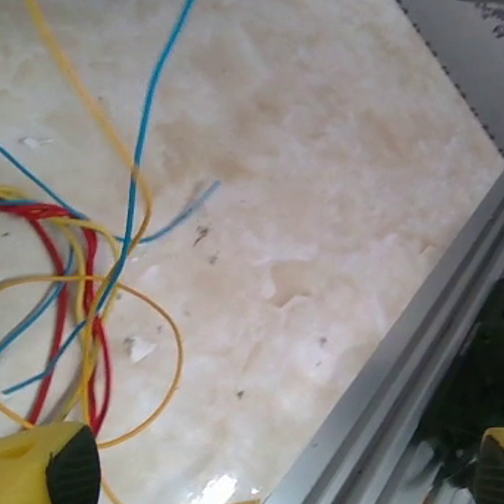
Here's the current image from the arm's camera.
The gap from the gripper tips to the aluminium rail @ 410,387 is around 32 centimetres.
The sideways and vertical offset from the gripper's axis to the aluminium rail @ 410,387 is 8 centimetres right and 19 centimetres down.
